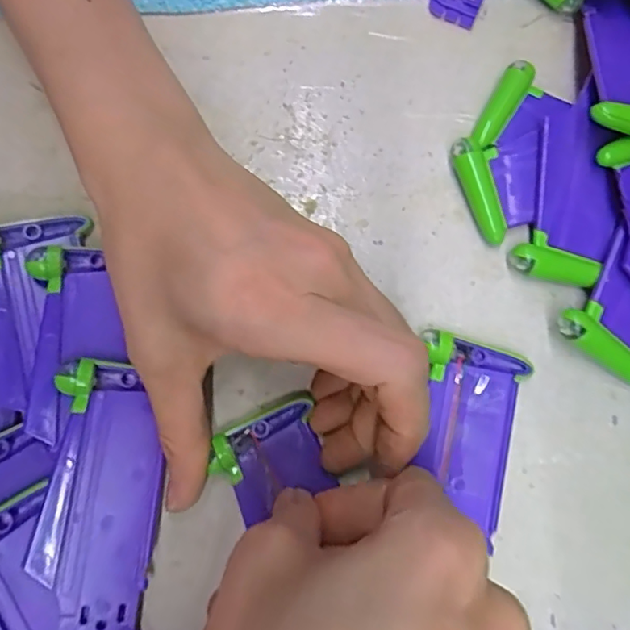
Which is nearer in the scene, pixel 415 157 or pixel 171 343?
pixel 171 343

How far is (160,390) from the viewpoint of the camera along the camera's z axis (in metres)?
0.194

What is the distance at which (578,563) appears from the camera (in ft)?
0.727

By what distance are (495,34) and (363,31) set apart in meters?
0.060

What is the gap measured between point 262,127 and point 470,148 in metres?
0.087

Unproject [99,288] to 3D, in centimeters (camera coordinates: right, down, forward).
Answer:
(-8.2, -1.3, 21.5)

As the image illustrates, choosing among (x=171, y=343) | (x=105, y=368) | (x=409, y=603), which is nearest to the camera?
(x=409, y=603)

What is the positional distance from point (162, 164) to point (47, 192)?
7.0cm

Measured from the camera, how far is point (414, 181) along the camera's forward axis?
227 millimetres

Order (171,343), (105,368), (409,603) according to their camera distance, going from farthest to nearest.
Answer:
(105,368) → (171,343) → (409,603)

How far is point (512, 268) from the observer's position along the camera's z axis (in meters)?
0.222

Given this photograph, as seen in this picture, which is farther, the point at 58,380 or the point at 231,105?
the point at 231,105

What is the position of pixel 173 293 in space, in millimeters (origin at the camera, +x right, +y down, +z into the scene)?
(-44, -9, 176)

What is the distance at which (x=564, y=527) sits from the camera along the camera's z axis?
0.730 feet

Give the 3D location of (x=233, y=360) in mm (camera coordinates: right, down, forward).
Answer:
(-31, 14, 221)

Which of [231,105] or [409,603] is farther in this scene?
[231,105]

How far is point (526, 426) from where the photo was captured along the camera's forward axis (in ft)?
0.731

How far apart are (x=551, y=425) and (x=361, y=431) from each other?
7.8 cm

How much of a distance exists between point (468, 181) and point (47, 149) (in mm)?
176

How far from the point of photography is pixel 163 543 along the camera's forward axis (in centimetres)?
21.9

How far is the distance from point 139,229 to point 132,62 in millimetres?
62

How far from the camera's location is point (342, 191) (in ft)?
0.741

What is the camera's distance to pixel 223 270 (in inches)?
6.60
